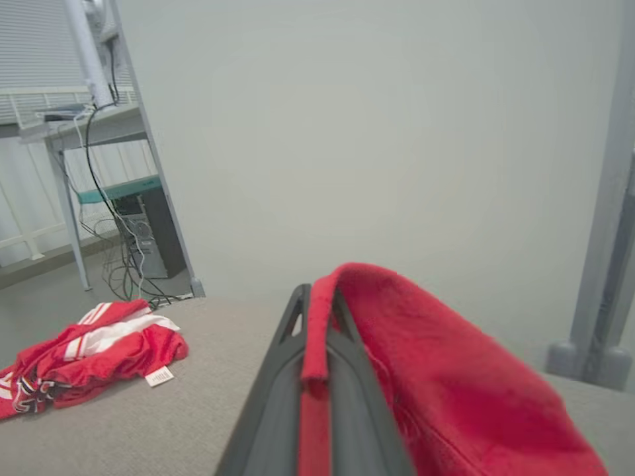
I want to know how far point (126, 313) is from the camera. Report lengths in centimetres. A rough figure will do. About 44 cm.
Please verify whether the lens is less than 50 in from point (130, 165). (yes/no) no
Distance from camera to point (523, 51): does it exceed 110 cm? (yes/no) no
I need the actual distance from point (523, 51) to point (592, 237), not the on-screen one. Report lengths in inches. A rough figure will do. I'd say 11 in.
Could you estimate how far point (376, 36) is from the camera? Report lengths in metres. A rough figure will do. Roughly 0.53 m.
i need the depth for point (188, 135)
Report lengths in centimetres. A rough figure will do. Around 81 cm.
